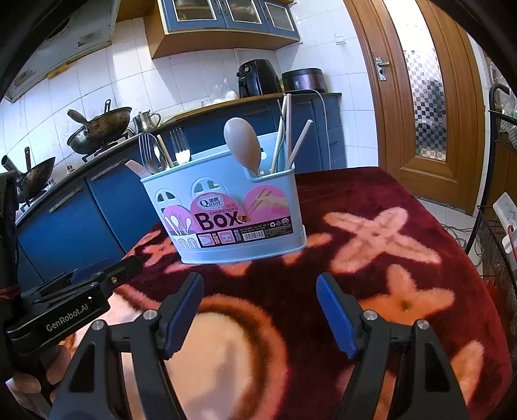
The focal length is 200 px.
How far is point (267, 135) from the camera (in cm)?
23.6
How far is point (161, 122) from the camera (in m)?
0.956
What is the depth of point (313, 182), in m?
0.426
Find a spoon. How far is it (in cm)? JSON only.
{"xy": [241, 139], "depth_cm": 16.2}
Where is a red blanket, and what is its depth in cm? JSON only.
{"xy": [259, 353], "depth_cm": 14.2}
